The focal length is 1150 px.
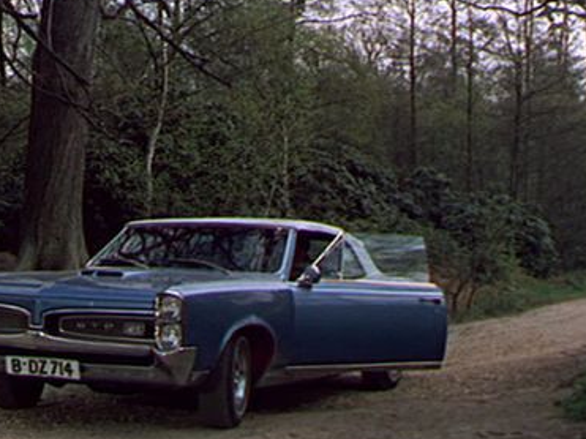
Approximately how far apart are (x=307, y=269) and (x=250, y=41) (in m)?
13.9

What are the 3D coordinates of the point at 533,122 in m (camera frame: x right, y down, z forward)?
(8.14, -3.30, 39.19)

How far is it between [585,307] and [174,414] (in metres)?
15.2

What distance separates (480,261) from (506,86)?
15854 mm

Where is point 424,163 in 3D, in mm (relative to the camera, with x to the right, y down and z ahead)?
(4583, -1963, 40306)

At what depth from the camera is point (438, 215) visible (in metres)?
33.4

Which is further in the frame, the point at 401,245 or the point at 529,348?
the point at 529,348

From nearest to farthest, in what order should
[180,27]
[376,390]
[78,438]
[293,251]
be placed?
[78,438]
[293,251]
[376,390]
[180,27]

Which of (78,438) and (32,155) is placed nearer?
(78,438)

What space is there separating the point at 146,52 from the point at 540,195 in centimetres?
2132

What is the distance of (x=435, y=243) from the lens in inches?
979

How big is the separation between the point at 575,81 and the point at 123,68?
20.7 m

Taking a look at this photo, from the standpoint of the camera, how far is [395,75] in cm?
3972

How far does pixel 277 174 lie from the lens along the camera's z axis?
69.8 ft

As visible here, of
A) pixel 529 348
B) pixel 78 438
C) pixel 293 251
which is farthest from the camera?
pixel 529 348

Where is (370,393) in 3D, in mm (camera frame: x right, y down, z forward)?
(727, 1642, 10835)

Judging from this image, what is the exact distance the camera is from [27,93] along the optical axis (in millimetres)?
20535

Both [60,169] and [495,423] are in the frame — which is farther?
[60,169]

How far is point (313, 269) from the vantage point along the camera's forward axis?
8.98 meters

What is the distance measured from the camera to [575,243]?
37905 mm

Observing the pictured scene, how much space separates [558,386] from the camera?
10.2 metres

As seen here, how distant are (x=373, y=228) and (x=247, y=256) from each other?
47.5 ft

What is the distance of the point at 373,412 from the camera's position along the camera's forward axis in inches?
353
